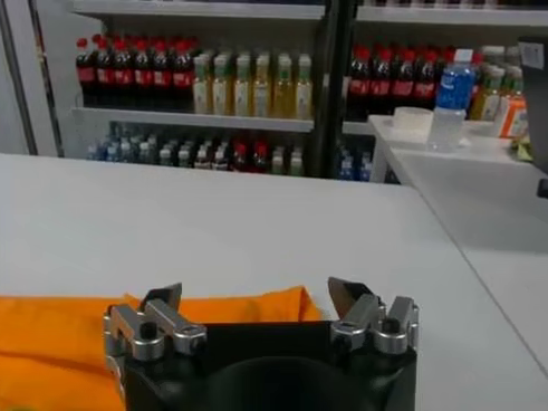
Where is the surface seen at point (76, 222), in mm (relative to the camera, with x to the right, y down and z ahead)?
(-253, 22, 455)

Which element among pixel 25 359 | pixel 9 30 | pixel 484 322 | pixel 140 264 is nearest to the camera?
pixel 25 359

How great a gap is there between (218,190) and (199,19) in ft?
3.842

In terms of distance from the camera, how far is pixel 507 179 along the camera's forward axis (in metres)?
0.697

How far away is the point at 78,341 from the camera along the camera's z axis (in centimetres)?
28.2

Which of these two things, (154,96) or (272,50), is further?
(272,50)

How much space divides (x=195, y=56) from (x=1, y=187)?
3.108ft

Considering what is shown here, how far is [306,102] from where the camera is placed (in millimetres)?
1283

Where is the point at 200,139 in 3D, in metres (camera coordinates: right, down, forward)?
(-0.315, -0.281, 1.553)

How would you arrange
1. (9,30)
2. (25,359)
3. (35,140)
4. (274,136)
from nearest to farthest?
(25,359) < (274,136) < (9,30) < (35,140)

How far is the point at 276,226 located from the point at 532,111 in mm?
560

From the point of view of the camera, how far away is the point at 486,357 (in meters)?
0.308

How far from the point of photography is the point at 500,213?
0.560 meters

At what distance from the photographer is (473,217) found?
54.6 centimetres

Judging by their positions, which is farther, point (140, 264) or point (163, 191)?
point (163, 191)

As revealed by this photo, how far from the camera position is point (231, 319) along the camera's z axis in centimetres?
31.8

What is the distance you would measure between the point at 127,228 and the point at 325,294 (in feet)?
0.838

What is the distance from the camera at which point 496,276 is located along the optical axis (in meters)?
0.414

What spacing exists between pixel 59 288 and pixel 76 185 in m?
0.259

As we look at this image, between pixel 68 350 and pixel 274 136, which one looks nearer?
pixel 68 350

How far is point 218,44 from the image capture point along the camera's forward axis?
1.507 m

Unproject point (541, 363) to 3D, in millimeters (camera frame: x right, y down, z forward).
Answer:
(214, 126, 308)

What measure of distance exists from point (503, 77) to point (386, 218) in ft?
3.317
